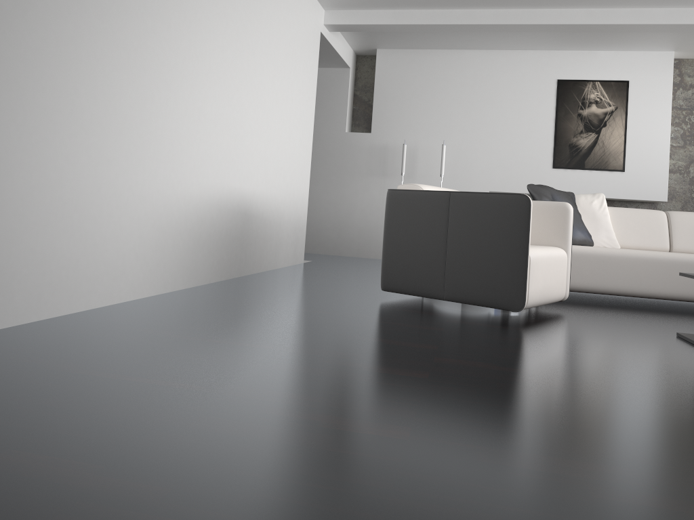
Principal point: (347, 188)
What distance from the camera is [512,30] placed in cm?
571

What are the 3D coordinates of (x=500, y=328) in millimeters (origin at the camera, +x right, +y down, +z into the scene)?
(724, 662, 2816)

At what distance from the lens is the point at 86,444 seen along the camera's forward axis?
1.16 meters

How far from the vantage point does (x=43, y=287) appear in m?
2.29

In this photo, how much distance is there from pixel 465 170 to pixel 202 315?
4.74 metres

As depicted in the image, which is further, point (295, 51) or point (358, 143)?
point (358, 143)

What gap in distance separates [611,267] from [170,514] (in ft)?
12.7

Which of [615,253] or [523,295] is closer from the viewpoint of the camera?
[523,295]

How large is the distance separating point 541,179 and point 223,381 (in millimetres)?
5640

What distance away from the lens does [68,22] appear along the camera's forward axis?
2.34m

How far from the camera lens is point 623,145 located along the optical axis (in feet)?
21.3

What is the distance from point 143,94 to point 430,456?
88.5 inches

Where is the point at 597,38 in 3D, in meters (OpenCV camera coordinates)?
(2.61, -1.56, 6.21)

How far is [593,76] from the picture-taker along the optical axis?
6.61 meters

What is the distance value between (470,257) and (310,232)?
4113 mm

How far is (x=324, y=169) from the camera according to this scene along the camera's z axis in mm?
7199

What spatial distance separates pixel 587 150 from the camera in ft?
21.5

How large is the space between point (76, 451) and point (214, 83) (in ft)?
9.04

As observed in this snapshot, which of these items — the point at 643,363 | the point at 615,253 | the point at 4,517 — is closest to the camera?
the point at 4,517

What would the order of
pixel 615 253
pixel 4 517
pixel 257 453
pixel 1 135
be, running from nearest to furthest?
pixel 4 517 → pixel 257 453 → pixel 1 135 → pixel 615 253

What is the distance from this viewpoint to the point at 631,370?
7.03ft

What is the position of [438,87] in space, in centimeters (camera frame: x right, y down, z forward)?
(107, -118, 697)

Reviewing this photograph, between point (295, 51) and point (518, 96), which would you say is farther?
point (518, 96)
